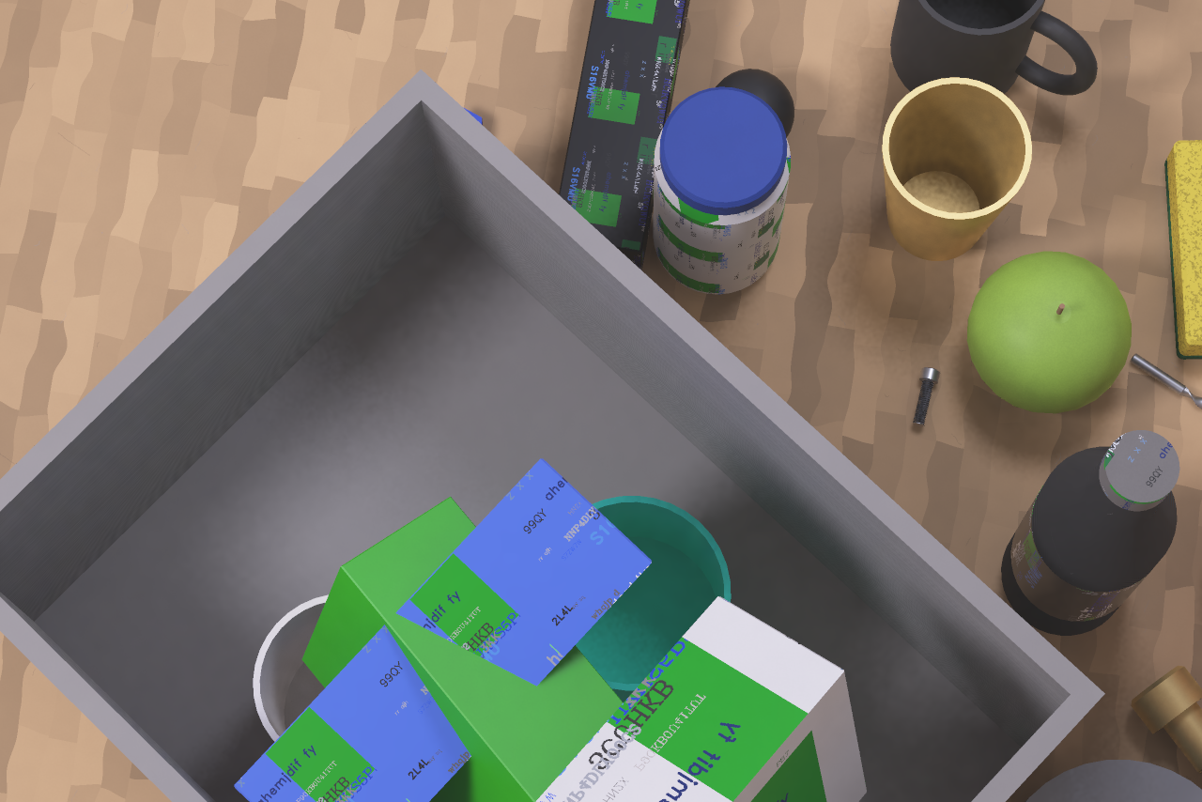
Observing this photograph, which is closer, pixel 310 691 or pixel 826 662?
pixel 826 662

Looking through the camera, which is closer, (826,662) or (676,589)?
(826,662)

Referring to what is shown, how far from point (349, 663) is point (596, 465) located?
0.255 meters

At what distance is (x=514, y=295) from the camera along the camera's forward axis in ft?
4.819

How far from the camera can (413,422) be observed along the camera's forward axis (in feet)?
4.770

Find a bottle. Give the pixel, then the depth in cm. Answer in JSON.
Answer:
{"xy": [1093, 533], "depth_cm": 126.7}

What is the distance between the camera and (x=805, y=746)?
47.32 inches

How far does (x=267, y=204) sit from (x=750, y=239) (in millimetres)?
254

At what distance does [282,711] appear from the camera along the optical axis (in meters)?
1.408

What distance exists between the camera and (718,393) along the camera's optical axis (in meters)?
1.318

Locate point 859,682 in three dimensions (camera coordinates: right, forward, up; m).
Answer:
(0.122, 1.420, -0.133)

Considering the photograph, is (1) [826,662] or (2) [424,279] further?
(2) [424,279]

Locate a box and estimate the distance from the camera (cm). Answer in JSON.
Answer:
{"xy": [477, 606], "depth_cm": 122.9}

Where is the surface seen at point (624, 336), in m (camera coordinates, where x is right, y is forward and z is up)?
(0.011, 1.376, 0.029)

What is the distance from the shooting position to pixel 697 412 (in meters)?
1.385

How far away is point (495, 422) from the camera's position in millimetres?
1453

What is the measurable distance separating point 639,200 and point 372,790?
0.355 meters

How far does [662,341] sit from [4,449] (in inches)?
13.65

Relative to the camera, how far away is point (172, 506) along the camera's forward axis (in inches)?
56.90
